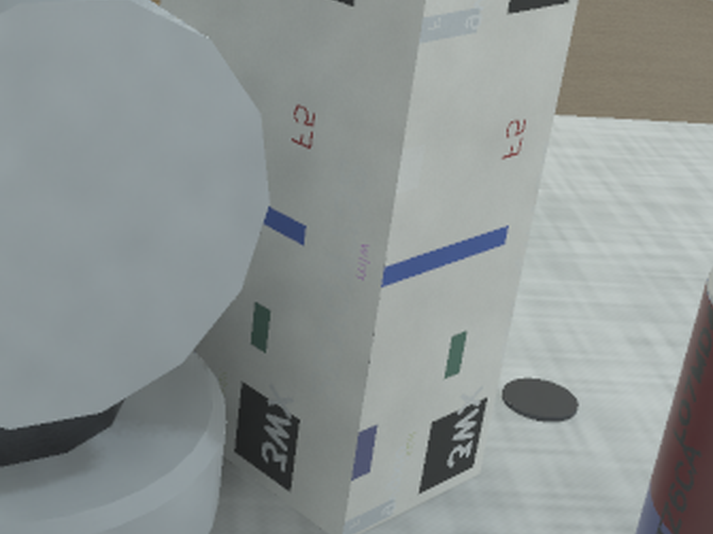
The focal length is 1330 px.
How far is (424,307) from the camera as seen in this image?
0.350 m

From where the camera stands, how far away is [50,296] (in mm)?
286

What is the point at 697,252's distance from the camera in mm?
583

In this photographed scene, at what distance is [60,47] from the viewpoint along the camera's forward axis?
26.2 cm

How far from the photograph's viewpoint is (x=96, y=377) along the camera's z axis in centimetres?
30.2

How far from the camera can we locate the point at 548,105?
35.4cm

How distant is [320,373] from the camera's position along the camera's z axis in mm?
356

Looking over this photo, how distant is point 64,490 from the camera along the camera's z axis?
0.314 metres

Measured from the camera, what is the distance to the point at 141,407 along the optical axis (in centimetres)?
35.1
